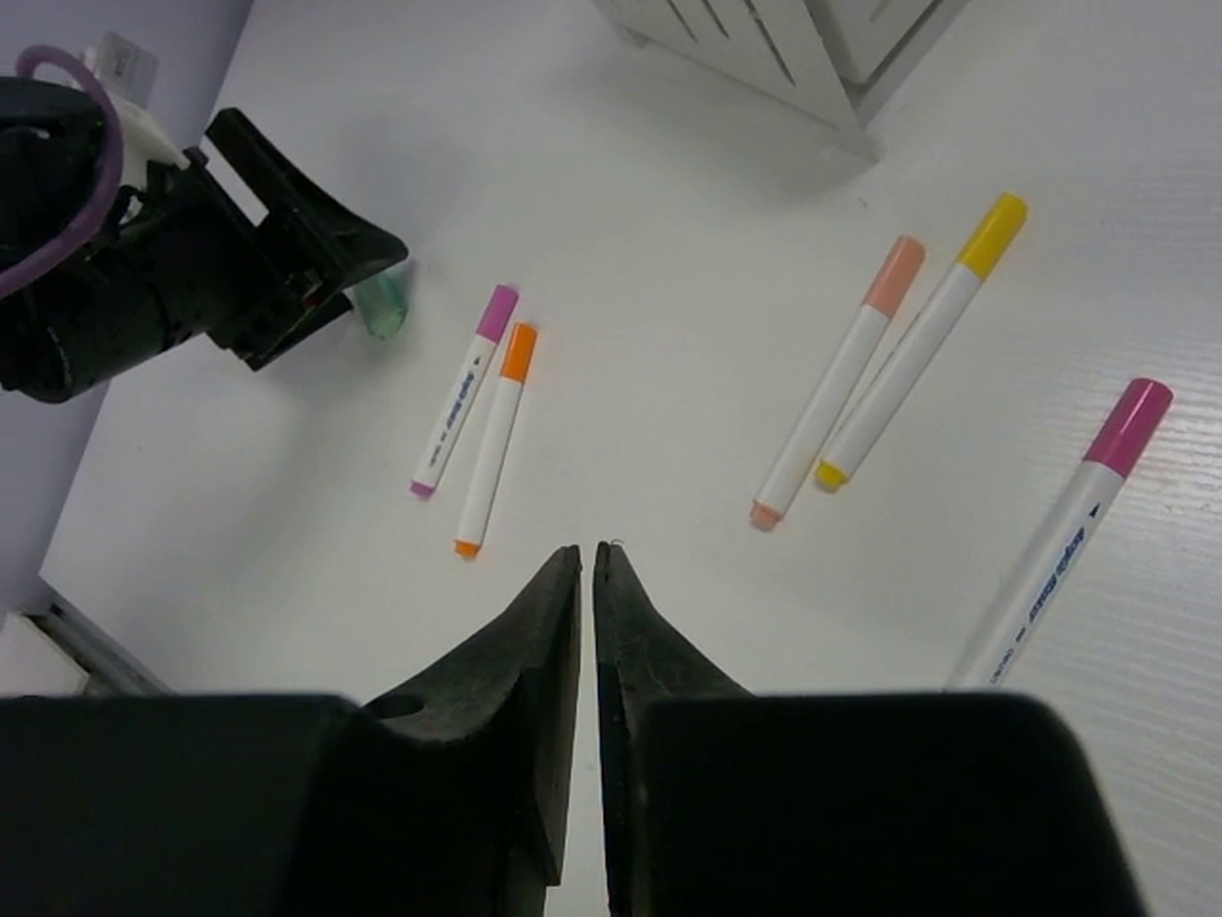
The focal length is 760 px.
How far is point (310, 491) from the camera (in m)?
0.469
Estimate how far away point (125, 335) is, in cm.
32.7
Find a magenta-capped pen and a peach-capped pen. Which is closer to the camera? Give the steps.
Magenta-capped pen: pixel (1070, 537), depth ≈ 23.2 cm
Peach-capped pen: pixel (839, 383), depth ≈ 28.5 cm
Comparison: 23.2 < 28.5
Closer: magenta-capped pen
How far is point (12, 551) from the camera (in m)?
0.674
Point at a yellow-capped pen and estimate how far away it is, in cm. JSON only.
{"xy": [921, 339], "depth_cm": 27.2}
